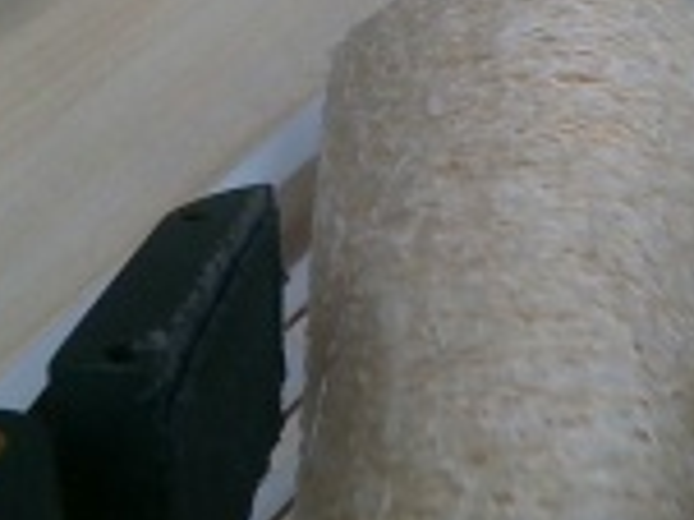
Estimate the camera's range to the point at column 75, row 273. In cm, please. 15.1 centimetres
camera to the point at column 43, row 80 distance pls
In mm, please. 163 millimetres
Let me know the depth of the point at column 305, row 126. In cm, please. 13.3 centimetres
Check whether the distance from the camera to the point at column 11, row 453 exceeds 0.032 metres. yep
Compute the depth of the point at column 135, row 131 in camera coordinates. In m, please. 0.159 metres
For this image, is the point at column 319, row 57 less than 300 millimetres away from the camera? yep
